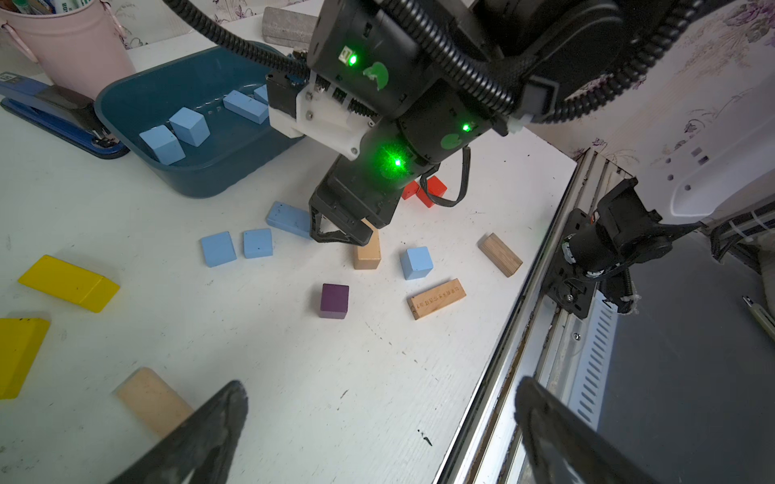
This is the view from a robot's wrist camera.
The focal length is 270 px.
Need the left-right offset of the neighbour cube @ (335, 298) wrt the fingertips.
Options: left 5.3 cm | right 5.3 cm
left 5.3 cm

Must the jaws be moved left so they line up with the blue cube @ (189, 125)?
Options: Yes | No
Yes

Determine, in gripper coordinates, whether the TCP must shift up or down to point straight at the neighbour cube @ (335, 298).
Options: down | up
down

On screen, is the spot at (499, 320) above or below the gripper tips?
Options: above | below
above

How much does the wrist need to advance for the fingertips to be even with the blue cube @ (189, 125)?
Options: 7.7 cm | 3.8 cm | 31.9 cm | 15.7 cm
31.9 cm

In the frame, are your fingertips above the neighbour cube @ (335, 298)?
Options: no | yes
no

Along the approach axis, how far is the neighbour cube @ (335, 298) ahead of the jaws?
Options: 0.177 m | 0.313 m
0.177 m

